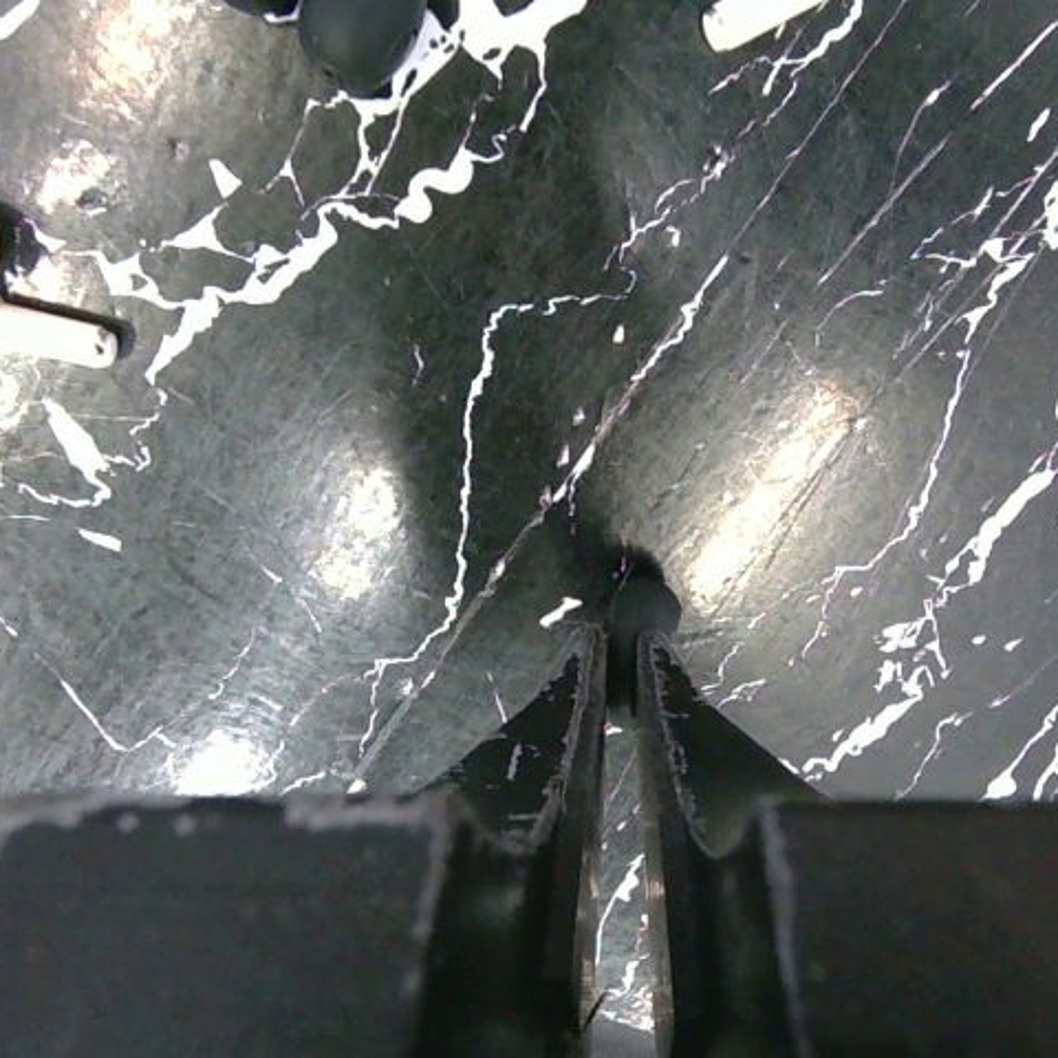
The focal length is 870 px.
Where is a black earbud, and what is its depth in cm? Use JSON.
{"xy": [360, 42], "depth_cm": 10.6}
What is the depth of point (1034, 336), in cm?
15.2
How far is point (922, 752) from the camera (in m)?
0.190
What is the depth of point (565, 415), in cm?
14.5
